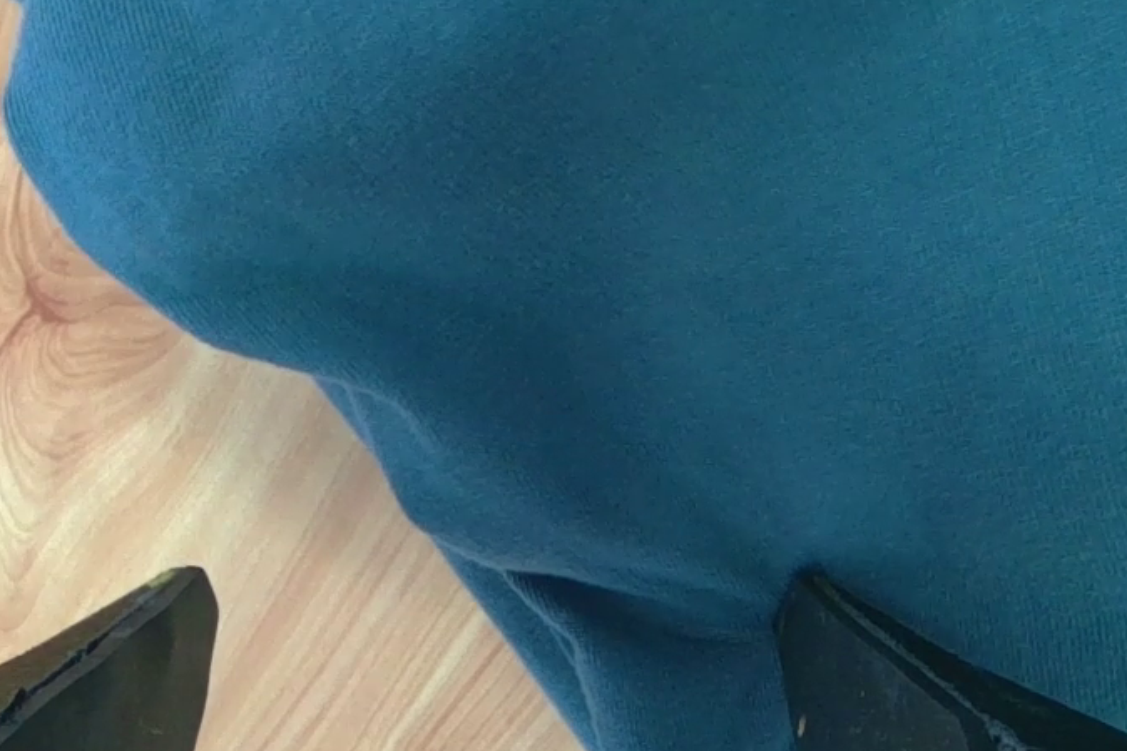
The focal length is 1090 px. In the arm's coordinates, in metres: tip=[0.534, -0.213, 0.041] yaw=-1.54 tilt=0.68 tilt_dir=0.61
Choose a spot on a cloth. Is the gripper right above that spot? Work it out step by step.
Cloth: at (910, 223)
Where the gripper would land: (522, 582)
Gap right in the picture ≈ 0.047 m
Gap up in the picture ≈ 0.054 m
Picture right, in the arm's axes = (cos(yaw), sin(yaw)) = (cos(-1.54), sin(-1.54)) = (0.031, -1.000)
Picture up, in the arm's axes = (-sin(yaw), cos(yaw)) = (1.000, 0.031)
Move = gap right * picture right + gap up * picture up = 0.047 * (0.031, -1.000) + 0.054 * (1.000, 0.031) = (0.055, -0.045) m
Goal = tip + move = (0.534, -0.213) + (0.055, -0.045) = (0.589, -0.258) m
Distance to move = sqrt(0.055^2 + (-0.045)^2) = 0.071 m
Lined up (within 0.02 m)? 0.071 >= 0.02, so no
